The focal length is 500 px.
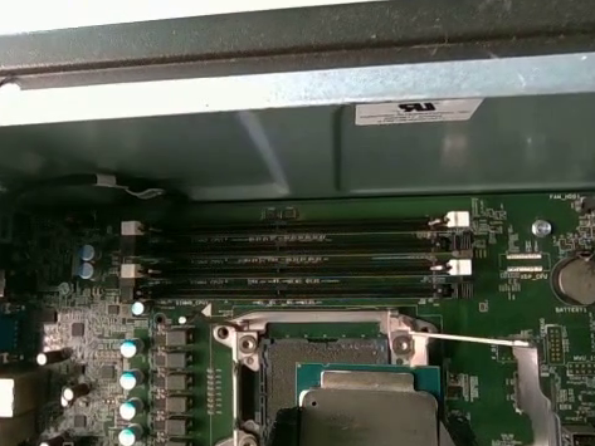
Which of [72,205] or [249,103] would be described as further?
[72,205]

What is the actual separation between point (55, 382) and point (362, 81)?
223 mm

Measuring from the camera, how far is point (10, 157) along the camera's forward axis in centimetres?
16.8

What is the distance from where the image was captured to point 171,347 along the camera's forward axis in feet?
0.763

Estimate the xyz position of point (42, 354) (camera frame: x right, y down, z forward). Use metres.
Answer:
(-0.122, 0.063, 0.228)

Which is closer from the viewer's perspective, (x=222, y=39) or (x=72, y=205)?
(x=222, y=39)

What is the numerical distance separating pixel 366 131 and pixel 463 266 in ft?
0.310

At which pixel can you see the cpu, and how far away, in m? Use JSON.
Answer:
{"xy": [370, 445], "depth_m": 0.138}

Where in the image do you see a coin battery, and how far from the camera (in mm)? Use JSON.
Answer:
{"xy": [579, 279], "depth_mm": 219}

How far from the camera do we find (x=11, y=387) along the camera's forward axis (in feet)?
0.691

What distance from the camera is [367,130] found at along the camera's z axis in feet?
0.470

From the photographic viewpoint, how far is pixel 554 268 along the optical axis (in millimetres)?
226

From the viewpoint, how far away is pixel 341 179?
0.204m

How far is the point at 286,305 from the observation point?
0.762 ft

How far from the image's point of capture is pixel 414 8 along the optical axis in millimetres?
89

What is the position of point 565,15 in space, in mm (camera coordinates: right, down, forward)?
(45, -35, 88)

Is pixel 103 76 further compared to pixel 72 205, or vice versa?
pixel 72 205

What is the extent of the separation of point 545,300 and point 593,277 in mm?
21

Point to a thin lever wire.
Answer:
[476, 339]
